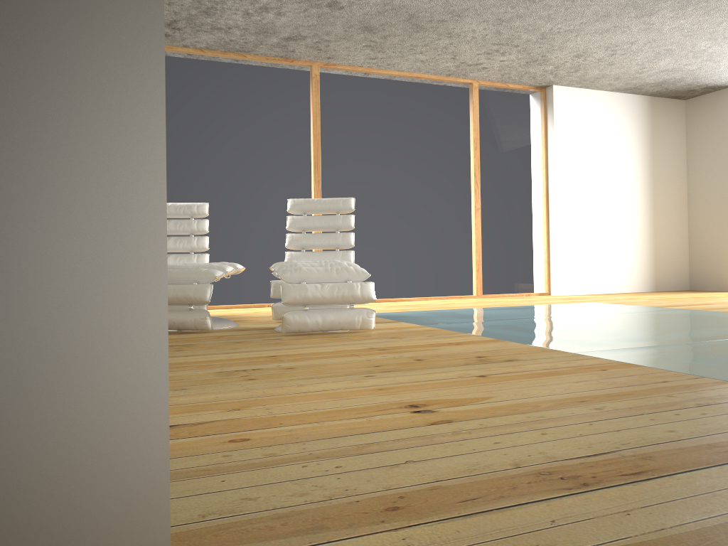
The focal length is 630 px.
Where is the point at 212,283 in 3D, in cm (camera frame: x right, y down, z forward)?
(-142, 28, 594)

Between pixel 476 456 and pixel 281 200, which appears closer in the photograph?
pixel 476 456

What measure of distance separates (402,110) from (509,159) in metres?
1.43

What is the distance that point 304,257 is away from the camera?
200 inches

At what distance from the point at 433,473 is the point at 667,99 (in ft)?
26.6

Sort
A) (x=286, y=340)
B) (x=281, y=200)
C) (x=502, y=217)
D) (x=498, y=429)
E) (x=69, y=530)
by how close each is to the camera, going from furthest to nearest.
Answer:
1. (x=502, y=217)
2. (x=281, y=200)
3. (x=286, y=340)
4. (x=498, y=429)
5. (x=69, y=530)

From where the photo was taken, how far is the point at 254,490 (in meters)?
1.16

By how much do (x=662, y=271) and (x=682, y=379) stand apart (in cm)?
637

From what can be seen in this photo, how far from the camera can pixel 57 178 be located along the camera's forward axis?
489 mm

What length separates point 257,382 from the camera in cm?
223

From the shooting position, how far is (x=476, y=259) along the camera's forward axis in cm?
703

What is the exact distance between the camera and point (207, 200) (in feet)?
19.5

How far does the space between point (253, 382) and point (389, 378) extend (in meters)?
0.48

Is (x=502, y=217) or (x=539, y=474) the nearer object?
(x=539, y=474)

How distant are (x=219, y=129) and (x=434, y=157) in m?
2.33

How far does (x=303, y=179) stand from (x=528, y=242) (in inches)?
110

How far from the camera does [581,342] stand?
3.15 m

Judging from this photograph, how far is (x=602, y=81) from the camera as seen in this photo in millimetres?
7209

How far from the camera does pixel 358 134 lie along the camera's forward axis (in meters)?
6.54

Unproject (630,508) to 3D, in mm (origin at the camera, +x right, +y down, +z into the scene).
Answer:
(442, 422, 1044)

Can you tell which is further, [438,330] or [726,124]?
[726,124]

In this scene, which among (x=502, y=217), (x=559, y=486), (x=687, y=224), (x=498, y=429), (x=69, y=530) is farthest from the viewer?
(x=687, y=224)

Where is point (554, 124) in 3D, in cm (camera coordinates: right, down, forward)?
(221, -151, 732)
